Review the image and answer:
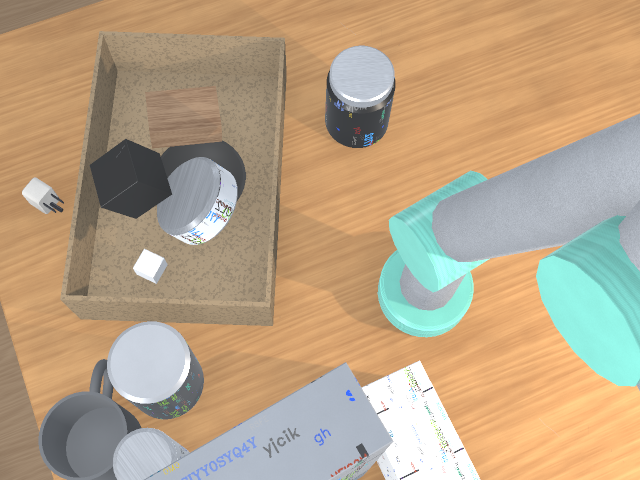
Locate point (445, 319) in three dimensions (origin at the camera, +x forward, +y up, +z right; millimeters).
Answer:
(822, -80, 126)

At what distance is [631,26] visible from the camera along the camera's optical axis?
0.985 m

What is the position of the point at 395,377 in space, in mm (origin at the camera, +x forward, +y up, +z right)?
(740, -124, 68)

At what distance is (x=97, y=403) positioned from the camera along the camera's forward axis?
2.603ft

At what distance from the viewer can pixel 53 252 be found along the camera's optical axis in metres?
0.877

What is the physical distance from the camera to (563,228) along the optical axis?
1.489ft

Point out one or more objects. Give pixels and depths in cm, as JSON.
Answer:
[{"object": "can", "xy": [155, 370], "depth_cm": 72.5}, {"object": "block", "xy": [150, 266], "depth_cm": 84.6}]

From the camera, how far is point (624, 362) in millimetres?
381

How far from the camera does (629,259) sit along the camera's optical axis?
0.370 m

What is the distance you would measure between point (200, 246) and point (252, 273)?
64mm

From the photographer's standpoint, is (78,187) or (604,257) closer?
(604,257)

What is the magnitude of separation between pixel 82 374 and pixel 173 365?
0.512 feet

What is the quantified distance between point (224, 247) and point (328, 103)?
189 mm

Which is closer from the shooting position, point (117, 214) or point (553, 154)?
point (553, 154)

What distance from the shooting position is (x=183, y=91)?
0.874 meters

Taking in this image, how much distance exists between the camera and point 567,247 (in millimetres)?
391

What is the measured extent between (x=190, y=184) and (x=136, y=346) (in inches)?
6.88

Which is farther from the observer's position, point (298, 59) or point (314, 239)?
point (298, 59)
